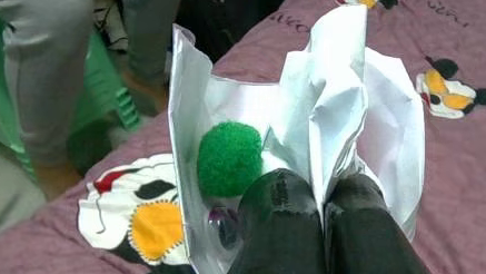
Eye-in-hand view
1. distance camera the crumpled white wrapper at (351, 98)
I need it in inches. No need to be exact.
Approximately 3 in.
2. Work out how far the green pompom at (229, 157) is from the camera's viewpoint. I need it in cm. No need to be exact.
Approximately 11 cm.
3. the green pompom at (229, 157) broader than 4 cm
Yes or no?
No.
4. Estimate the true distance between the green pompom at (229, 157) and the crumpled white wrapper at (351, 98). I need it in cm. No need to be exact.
Approximately 3 cm.
